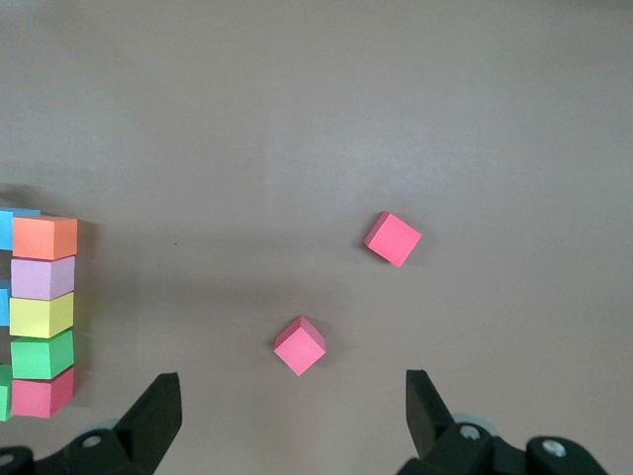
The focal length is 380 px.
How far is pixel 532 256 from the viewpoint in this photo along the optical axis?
0.65 m

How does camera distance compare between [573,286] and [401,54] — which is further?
[573,286]

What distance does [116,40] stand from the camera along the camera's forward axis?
1.978ft

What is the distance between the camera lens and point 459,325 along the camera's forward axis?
0.66 meters

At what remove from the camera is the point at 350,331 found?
66.1 cm

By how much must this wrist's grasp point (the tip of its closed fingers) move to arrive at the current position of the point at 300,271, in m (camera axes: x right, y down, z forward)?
(-0.021, -0.005, 0.484)

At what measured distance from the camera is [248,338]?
2.170ft

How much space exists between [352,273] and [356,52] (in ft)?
1.17

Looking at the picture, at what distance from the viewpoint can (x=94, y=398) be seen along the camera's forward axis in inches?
26.52

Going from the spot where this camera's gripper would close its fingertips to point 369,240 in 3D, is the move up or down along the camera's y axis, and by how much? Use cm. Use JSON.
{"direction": "up", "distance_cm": 5.7}

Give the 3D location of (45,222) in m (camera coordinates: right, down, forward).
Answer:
(-0.412, -0.026, 0.573)

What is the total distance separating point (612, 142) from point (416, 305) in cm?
41.9

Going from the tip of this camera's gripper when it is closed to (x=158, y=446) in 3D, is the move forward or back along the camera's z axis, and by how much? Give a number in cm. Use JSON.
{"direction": "back", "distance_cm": 3.3}

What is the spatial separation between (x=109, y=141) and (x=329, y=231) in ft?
1.28

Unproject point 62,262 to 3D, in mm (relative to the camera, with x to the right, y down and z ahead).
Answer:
(-412, 38, 611)

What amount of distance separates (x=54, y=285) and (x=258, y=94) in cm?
44.2

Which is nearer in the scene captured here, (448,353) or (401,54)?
(401,54)

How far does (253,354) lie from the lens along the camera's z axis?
2.181ft

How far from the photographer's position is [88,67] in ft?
1.99

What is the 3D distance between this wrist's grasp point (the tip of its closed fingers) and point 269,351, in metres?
0.52

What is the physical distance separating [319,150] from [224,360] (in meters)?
0.40

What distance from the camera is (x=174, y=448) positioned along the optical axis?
2.249 feet

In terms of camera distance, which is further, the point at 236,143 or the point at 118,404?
the point at 118,404

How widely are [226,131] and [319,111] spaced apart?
0.506 feet

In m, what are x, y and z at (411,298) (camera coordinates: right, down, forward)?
(0.159, 0.101, 0.655)
